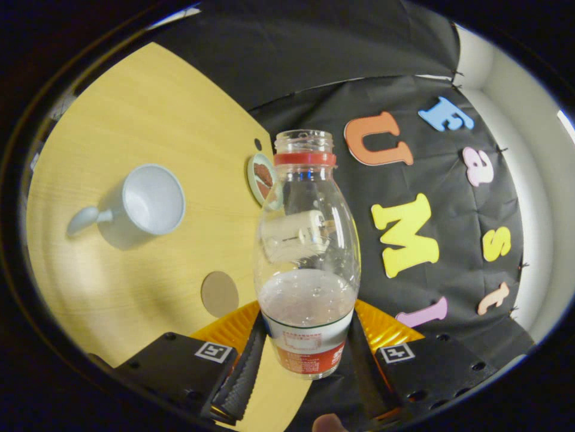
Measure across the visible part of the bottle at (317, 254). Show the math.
Actual size ≈ 5.7 cm
Opposite edges: (254, 254), (359, 254)
Size in pixels = 359 − 254 = 105 px
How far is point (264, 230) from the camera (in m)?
0.097
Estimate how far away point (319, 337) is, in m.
0.095
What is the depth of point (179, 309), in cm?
23.9
